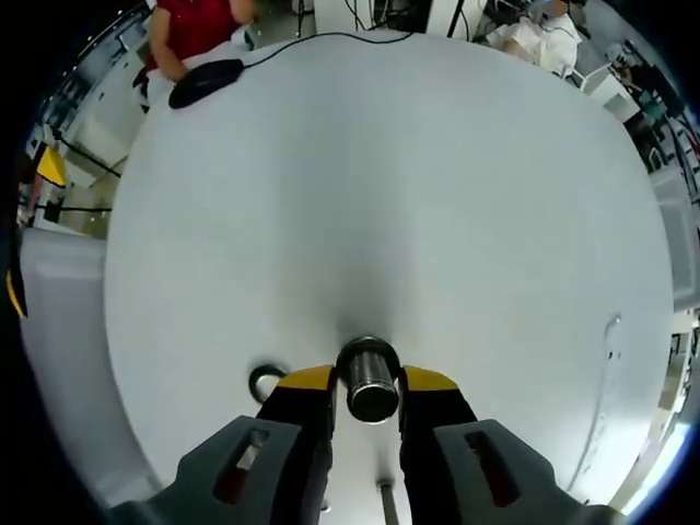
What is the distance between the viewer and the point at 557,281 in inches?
5.83

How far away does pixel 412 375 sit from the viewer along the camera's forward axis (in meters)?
0.091

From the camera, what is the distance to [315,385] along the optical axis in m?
0.083

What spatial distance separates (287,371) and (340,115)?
0.675 feet

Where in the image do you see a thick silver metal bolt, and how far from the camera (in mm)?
(371, 380), 78 mm

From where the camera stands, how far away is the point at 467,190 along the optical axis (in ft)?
0.521

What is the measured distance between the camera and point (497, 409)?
5.25 inches

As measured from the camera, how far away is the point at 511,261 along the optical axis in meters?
0.150

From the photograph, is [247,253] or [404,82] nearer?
[247,253]

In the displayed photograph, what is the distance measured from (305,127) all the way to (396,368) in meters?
0.193

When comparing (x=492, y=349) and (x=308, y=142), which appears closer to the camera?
(x=492, y=349)

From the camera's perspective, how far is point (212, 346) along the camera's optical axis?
0.141 meters

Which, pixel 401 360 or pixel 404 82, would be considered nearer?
pixel 401 360

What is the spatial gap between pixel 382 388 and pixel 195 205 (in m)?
0.196

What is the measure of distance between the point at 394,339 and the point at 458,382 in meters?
0.059

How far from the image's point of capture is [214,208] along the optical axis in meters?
0.157

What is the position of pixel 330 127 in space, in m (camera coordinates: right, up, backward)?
(-0.023, 0.117, -0.167)

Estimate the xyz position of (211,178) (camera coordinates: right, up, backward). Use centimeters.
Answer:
(-12.7, 7.7, -16.1)
